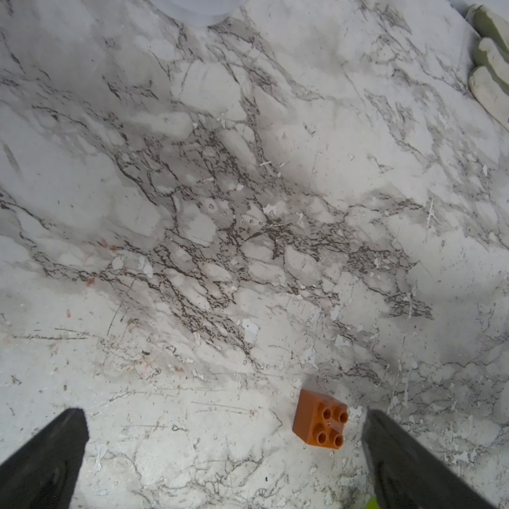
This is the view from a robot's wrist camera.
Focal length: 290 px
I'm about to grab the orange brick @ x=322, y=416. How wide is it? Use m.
0.036 m
